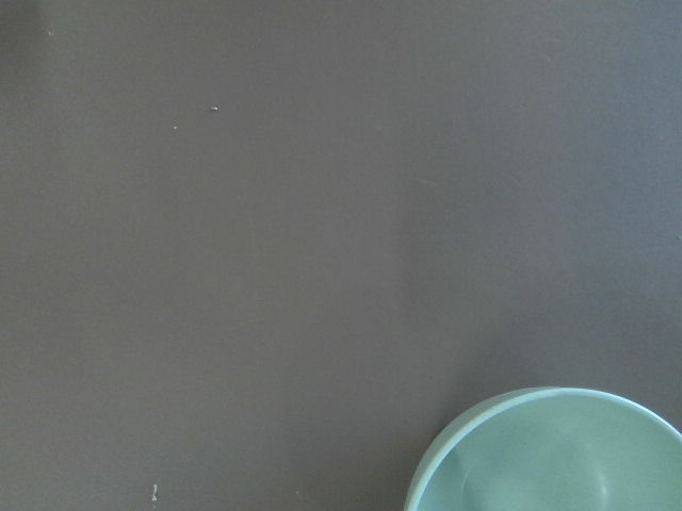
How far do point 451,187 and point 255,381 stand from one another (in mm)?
140

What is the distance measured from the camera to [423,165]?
0.26 metres

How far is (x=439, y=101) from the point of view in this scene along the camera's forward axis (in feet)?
0.84

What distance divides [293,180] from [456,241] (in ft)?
0.29

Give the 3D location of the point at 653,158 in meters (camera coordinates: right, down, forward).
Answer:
(0.164, -0.053, 0.260)

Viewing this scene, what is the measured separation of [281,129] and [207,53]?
2.13 inches

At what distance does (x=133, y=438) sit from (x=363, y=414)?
11.4 cm

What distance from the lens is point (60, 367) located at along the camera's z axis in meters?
0.24

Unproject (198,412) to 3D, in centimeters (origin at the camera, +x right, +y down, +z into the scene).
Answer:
(-7.1, 7.6, 24.6)

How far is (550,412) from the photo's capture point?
0.23m

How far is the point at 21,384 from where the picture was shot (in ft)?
0.80

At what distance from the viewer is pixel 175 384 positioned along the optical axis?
24.6cm

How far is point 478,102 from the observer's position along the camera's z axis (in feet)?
0.84

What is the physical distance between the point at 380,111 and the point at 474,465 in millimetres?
186

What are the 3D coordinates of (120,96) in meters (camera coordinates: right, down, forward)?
(-0.111, -0.082, 0.250)

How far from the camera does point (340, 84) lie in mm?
255

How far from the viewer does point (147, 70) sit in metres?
0.25

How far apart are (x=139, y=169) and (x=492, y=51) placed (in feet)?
0.63
